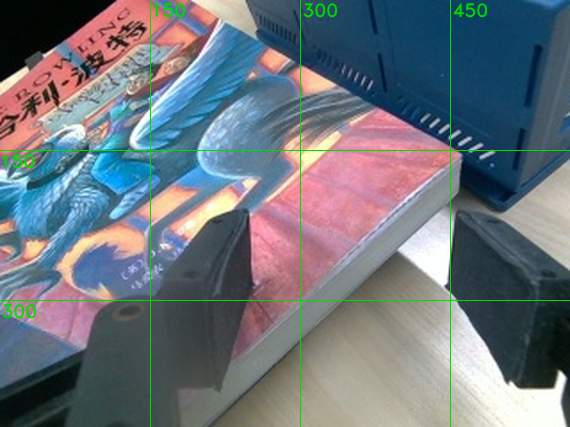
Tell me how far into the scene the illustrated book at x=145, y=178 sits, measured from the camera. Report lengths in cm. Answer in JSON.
{"result_cm": 16.0}
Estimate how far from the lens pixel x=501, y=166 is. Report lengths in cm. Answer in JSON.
{"result_cm": 16.0}
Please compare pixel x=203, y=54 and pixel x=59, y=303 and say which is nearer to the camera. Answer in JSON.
{"result": "pixel x=59, y=303"}
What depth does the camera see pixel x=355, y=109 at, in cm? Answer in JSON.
{"result_cm": 13.6}
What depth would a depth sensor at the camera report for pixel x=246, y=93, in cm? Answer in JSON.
{"result_cm": 16.5}
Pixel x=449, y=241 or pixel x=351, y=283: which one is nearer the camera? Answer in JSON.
{"result": "pixel x=351, y=283"}
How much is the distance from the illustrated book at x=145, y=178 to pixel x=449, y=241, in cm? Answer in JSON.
{"result_cm": 13.4}
